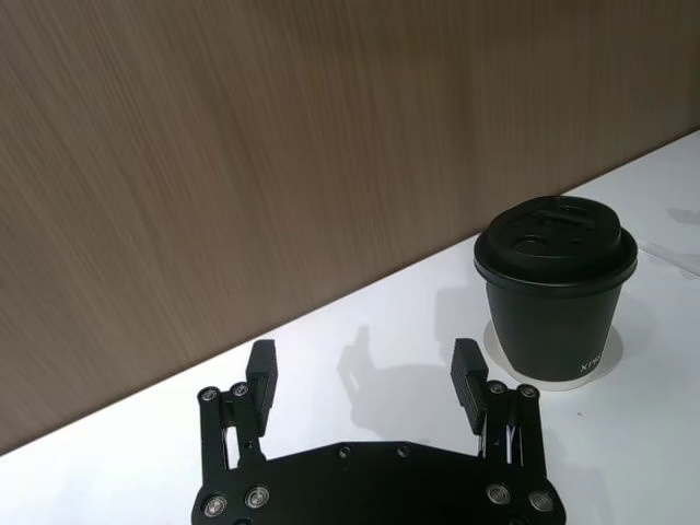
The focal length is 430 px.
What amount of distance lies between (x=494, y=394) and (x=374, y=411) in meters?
0.165

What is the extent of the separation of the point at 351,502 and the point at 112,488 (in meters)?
0.263

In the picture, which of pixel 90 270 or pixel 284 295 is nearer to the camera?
pixel 90 270

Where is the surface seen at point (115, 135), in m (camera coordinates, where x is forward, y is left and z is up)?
(0.293, 0.160, 0.089)

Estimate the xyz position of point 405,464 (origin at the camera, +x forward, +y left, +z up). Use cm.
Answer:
(11.3, -1.5, -5.2)

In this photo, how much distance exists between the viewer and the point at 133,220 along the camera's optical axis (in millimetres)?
319

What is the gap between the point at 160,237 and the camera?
1.092 ft

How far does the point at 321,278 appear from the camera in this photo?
0.416 metres

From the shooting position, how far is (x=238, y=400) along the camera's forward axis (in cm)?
15.2

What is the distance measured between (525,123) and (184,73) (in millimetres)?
347

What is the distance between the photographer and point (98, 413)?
1.164ft

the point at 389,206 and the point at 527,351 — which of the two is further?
the point at 389,206

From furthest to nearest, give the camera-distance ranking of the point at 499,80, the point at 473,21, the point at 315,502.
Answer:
the point at 499,80
the point at 473,21
the point at 315,502

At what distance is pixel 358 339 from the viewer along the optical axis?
1.216 feet

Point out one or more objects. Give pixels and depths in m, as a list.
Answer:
- cup (559, 295): 0.229 m

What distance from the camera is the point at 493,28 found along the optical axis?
398 mm

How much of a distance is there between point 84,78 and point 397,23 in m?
0.239

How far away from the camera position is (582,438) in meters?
0.250
